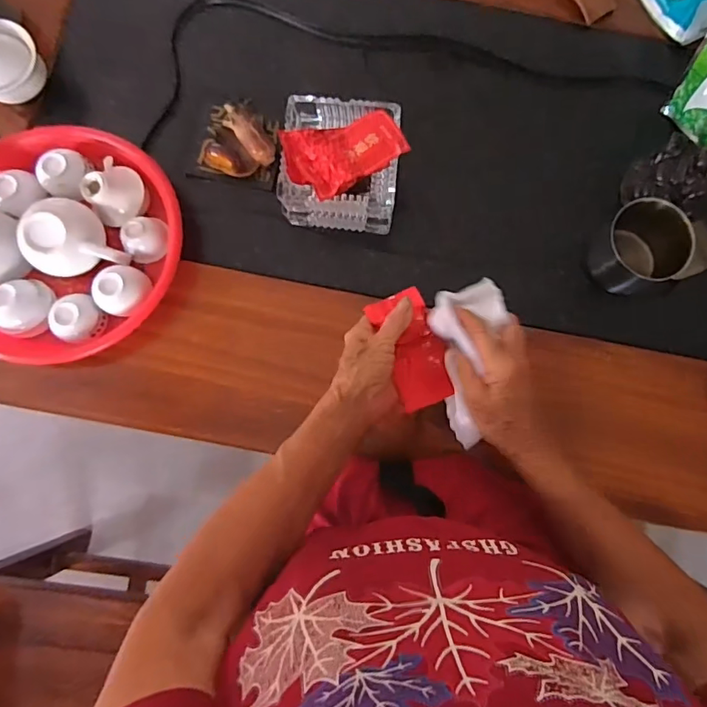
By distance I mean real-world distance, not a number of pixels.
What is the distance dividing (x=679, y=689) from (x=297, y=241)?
1.630 feet

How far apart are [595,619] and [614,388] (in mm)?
332

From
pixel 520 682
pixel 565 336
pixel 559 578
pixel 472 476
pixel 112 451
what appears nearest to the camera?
pixel 520 682

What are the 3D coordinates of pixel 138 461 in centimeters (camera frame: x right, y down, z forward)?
(-53.7, 27.5, 135.9)

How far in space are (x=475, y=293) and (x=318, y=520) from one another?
24.2cm

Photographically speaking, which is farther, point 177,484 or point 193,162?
point 177,484

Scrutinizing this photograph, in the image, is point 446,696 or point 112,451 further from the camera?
point 112,451

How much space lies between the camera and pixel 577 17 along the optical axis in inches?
22.04

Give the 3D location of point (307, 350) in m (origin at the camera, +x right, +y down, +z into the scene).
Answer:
(-0.045, -0.004, 0.543)

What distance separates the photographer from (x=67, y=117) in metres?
0.622

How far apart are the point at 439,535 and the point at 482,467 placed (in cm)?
16.7

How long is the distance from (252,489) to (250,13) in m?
0.540

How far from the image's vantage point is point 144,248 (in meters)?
0.559

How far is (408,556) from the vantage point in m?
0.322

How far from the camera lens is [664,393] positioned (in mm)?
510

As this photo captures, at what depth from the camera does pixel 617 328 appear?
0.530m

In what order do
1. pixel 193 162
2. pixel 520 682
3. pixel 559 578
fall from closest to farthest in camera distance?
pixel 520 682
pixel 559 578
pixel 193 162

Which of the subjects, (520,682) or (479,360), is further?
(479,360)

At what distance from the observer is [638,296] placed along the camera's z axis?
525mm

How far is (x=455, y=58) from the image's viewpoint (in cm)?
53.0

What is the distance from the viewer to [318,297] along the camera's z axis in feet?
1.810

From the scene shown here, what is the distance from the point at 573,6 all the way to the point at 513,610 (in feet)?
2.188

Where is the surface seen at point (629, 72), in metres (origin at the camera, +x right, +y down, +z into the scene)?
(0.363, -0.368, 0.581)
